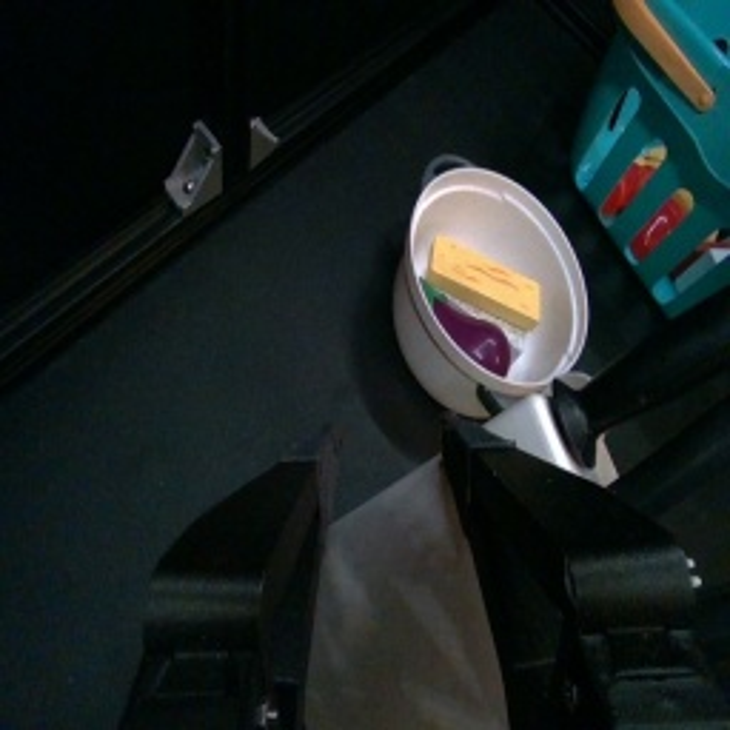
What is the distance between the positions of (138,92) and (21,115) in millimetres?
51

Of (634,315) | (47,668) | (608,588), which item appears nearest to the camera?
(608,588)

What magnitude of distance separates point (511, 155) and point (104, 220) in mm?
316

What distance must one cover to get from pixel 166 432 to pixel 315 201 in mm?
154

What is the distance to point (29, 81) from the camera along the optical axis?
172 millimetres

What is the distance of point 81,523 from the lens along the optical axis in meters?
0.21

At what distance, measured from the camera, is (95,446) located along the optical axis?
0.22 m

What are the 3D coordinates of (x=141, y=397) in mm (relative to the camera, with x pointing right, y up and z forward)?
(-120, -12, 238)

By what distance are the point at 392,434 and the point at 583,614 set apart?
0.662 feet

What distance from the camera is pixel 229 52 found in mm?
213

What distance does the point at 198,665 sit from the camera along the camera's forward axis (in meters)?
0.07

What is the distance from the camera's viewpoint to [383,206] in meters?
0.33

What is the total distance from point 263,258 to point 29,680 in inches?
7.75

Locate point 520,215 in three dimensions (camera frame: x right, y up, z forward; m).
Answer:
(0.101, 0.076, 0.293)

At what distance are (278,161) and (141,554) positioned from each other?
20.0cm

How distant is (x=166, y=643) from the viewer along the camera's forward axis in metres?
0.07

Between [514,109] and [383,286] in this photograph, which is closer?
[383,286]

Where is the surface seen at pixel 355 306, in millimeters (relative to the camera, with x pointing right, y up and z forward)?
(-7, 30, 293)

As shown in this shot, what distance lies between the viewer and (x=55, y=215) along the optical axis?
21.3cm

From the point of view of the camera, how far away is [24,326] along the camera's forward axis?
21.7 centimetres

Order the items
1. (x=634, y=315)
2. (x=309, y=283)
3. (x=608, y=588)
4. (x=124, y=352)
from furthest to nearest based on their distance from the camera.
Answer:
(x=634, y=315) > (x=309, y=283) > (x=124, y=352) > (x=608, y=588)

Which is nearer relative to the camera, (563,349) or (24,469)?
(24,469)
